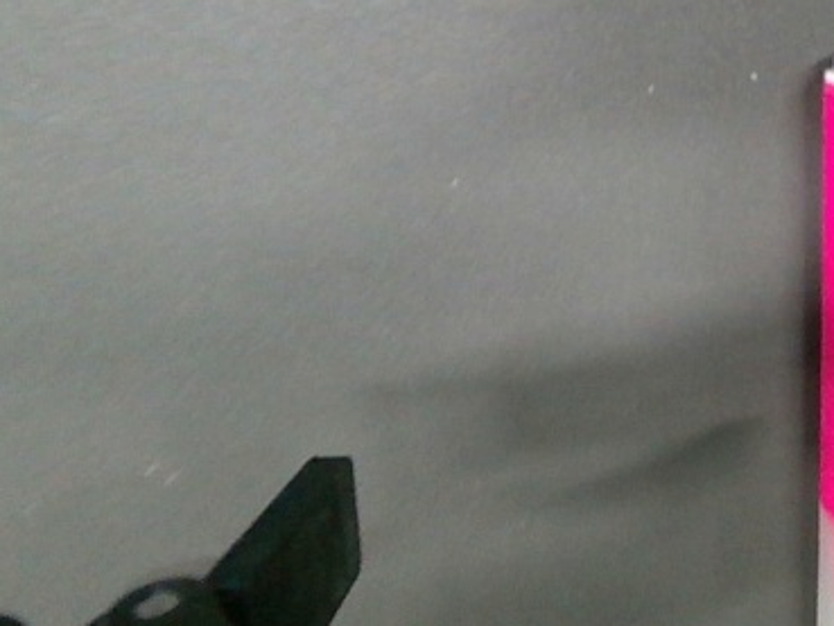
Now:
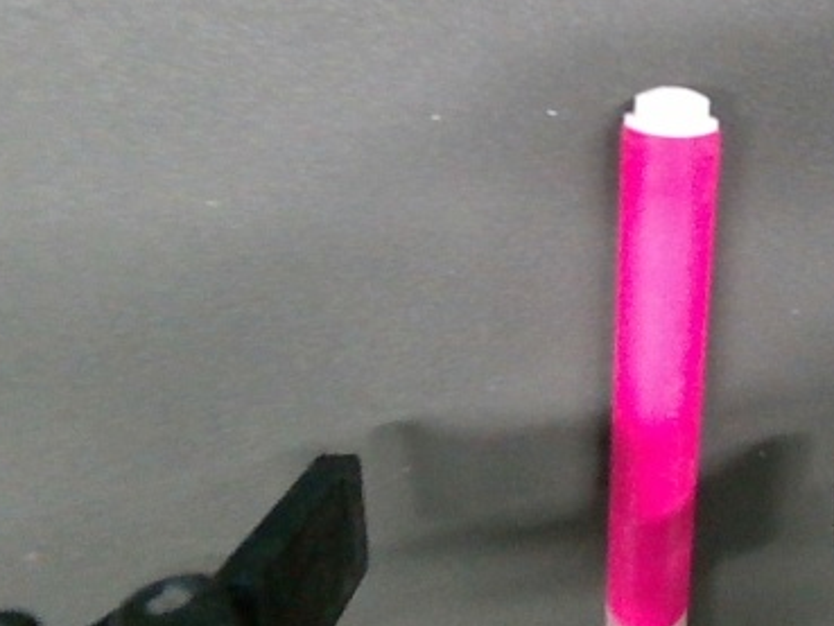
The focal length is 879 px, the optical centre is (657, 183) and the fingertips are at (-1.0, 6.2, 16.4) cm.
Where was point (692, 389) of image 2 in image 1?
out of view
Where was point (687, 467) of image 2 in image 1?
out of view
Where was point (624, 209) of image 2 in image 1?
[830, 156]
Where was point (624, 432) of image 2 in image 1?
[832, 347]
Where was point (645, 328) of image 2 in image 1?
out of view
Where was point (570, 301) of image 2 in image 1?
[773, 246]
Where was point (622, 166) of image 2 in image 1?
[825, 118]
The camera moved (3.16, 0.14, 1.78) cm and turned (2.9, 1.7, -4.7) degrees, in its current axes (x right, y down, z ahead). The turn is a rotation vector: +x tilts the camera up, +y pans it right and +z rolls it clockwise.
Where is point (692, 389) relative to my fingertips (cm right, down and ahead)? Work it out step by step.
Same point in image 1: out of view, so can't triangulate
Depth ~ 15.1 cm
Right of the camera = (x - centre x) * depth / focal length = (692 - 657) * 15.1 / 879 = 0.6 cm
Down from the camera = (y - centre y) * depth / focal length = (389 - 183) * 15.1 / 879 = 3.5 cm
Offset = (right, down, depth) - fingertips = (0.6, 3.5, 15.1) - (-1.0, 6.2, 16.4) = (1.6, -2.7, -1.3) cm
Between the fingers? no
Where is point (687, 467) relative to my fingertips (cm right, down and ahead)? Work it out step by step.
Same point in image 1: out of view, so can't triangulate
Depth ~ 15.4 cm
Right of the camera = (x - centre x) * depth / focal length = (687 - 657) * 15.4 / 879 = 0.5 cm
Down from the camera = (y - centre y) * depth / focal length = (467 - 183) * 15.4 / 879 = 5.0 cm
Offset = (right, down, depth) - fingertips = (0.5, 5.0, 15.4) - (-1.0, 6.2, 16.4) = (1.5, -1.2, -1.0) cm
Between the fingers? maybe
